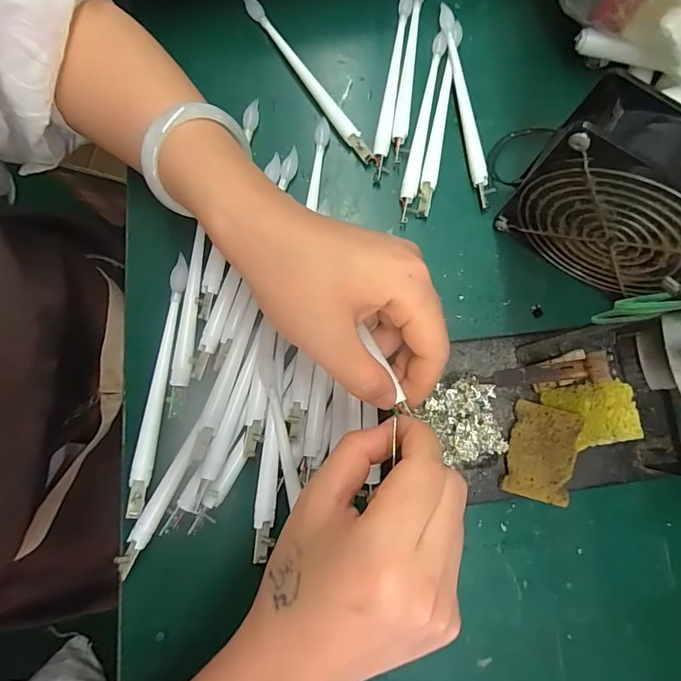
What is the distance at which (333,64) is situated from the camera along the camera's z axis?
321 millimetres

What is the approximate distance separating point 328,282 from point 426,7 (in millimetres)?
278

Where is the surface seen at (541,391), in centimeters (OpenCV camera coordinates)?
(12.9, 3.2, 27.8)

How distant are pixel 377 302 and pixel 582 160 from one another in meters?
0.124

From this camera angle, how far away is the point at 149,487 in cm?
28.1

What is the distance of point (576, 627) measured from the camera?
0.904 ft

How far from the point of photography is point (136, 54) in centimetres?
24.0

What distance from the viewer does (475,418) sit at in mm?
275

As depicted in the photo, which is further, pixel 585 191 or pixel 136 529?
pixel 136 529

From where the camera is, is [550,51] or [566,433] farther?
[550,51]

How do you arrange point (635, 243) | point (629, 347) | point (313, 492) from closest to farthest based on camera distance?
point (629, 347) → point (313, 492) → point (635, 243)

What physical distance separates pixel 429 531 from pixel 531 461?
0.127 meters

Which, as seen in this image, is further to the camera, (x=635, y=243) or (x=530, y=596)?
(x=530, y=596)

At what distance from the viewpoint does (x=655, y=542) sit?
277 millimetres

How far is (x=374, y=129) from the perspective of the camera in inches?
12.32

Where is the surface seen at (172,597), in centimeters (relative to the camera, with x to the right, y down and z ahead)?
(-10.0, 15.5, 29.2)

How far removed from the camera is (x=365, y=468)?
21.1 centimetres

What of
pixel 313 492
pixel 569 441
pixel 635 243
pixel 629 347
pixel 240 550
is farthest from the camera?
pixel 240 550

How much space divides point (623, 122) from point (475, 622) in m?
0.295

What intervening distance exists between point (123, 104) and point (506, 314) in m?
0.261

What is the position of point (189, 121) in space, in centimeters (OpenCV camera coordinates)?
(-7.5, -11.1, 22.3)

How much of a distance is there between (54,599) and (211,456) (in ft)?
0.902

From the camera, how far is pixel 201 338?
11.39 inches
